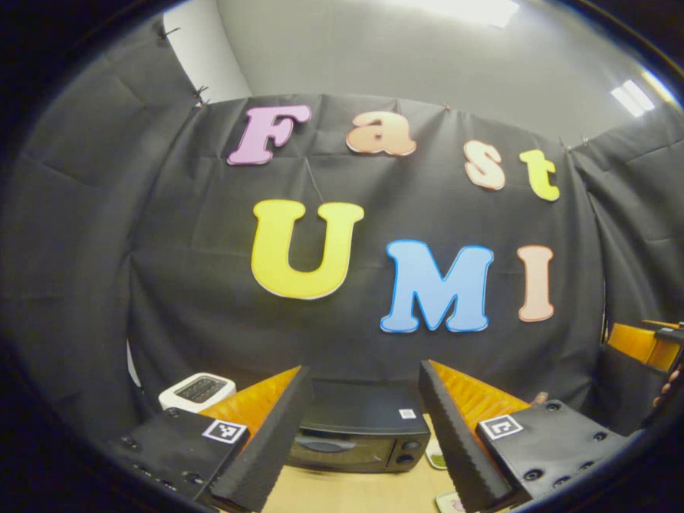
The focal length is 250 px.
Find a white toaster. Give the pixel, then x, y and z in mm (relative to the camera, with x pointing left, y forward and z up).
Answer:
(198, 392), at (368, 444, -379)

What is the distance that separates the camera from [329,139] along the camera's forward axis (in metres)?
0.80

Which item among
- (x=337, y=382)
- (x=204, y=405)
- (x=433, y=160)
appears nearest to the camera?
(x=204, y=405)

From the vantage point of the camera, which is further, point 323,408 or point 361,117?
point 361,117

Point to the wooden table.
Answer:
(359, 501)

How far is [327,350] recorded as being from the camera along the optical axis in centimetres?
68.3

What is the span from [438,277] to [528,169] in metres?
0.72

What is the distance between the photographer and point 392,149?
31.10 inches

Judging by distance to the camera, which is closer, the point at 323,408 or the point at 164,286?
the point at 323,408

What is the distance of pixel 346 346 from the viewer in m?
0.69

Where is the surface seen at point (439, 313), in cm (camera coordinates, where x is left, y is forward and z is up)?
(-29.6, 68.7, -19.7)

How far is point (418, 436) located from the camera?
1.052 ft

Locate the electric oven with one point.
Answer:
(359, 435)

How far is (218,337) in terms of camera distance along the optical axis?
0.68 meters

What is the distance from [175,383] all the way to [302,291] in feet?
2.20

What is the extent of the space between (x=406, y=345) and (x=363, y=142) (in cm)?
79.2

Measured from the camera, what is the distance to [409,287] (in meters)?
0.70

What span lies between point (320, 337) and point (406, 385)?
32.7 centimetres

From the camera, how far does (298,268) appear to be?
2.399ft

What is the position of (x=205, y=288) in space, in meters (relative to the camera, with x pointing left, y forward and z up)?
(0.442, 0.701, -0.116)
